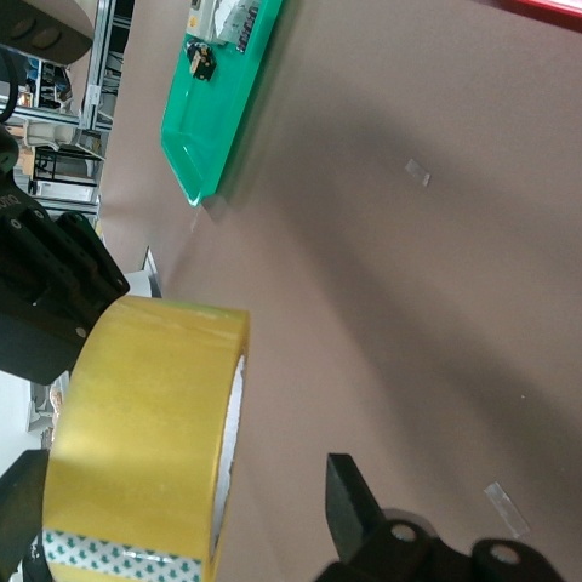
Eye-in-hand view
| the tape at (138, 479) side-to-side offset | Left: 14 millimeters |
